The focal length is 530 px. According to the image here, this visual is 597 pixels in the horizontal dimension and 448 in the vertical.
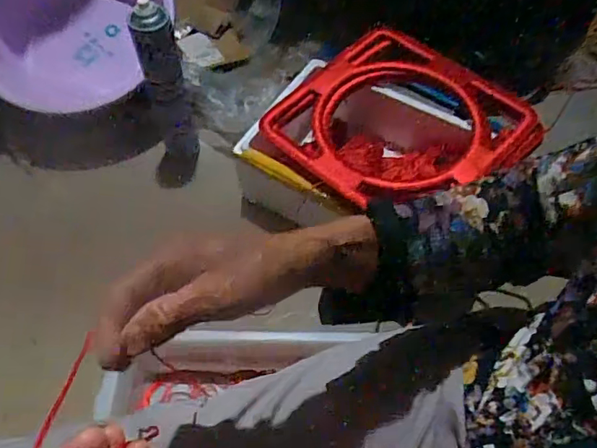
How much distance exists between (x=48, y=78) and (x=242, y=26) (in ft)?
1.386

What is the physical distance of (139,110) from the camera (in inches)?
40.73

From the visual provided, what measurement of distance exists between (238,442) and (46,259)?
74.9 cm

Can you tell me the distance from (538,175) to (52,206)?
92.1cm

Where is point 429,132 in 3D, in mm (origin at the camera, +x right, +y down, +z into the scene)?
(242, -169, 988)

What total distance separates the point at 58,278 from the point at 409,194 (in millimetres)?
704

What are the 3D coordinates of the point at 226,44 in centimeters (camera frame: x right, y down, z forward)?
(-15.7, -38.9, 115.8)

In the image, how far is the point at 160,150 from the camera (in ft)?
3.509

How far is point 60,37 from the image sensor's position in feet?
3.745

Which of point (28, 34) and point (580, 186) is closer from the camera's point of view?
point (580, 186)

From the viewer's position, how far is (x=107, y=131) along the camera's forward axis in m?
1.025

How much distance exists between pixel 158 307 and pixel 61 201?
2.684 ft

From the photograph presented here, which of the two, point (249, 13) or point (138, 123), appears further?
point (249, 13)

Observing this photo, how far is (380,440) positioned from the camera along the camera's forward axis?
452 millimetres

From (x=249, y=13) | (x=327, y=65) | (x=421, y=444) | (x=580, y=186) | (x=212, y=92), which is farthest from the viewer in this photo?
(x=249, y=13)

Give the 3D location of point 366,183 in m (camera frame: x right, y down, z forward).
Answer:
(0.102, -0.060, 0.800)

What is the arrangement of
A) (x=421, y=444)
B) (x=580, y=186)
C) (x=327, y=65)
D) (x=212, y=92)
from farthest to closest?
1. (x=212, y=92)
2. (x=327, y=65)
3. (x=421, y=444)
4. (x=580, y=186)

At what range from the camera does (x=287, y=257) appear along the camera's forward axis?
338 mm

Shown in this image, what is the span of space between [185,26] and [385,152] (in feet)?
1.775

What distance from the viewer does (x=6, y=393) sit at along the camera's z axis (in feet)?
3.081

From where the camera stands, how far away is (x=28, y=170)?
3.297 feet

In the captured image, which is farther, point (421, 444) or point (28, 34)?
point (28, 34)

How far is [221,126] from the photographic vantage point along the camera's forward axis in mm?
1090
